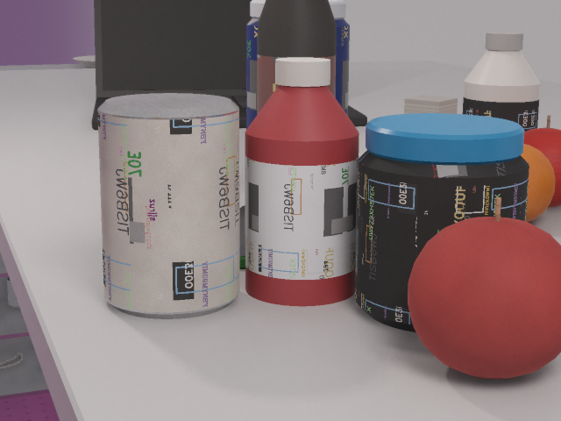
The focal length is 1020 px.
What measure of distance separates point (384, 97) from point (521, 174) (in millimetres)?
981

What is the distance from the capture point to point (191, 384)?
448 mm

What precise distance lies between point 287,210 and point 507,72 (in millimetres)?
338

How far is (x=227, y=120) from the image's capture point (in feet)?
1.714

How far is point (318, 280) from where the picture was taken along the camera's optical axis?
0.551m

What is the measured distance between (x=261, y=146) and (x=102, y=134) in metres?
0.083

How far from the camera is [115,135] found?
515mm

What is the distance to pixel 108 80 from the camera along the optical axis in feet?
4.457

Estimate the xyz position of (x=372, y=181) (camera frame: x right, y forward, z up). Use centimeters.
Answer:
(4.6, 51.0, 1.4)

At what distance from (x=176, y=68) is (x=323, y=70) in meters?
0.853

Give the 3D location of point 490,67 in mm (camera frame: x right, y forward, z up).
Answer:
(168, 815, 115)

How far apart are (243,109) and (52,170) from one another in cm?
37.5

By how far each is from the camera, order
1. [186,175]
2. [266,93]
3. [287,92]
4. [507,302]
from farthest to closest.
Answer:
[266,93]
[287,92]
[186,175]
[507,302]

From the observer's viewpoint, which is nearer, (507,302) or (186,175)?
(507,302)

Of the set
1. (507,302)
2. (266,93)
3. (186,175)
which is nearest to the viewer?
(507,302)

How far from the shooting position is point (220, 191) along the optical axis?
1.725 ft

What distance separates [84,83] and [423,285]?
1261 mm

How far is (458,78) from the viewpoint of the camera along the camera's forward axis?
175.2 centimetres

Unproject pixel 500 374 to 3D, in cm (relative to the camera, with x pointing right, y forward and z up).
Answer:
(9.5, 43.8, -7.1)

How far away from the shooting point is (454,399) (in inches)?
17.07

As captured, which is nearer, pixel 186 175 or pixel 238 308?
pixel 186 175

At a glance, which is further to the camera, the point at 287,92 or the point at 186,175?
the point at 287,92

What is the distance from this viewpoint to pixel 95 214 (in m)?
0.759
